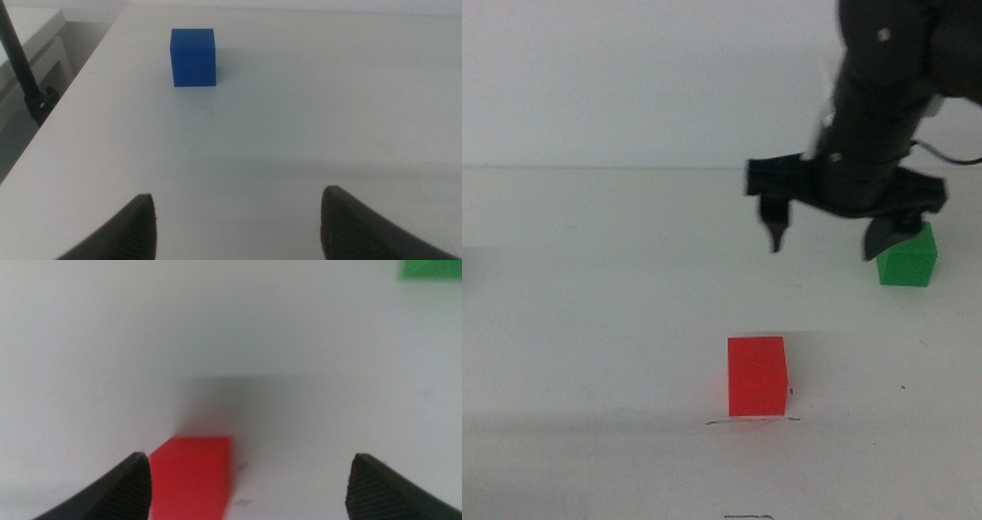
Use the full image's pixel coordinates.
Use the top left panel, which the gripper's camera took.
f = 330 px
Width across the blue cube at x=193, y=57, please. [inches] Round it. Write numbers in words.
two inches
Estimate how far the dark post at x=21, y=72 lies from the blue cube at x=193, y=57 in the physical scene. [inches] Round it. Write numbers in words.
ten inches
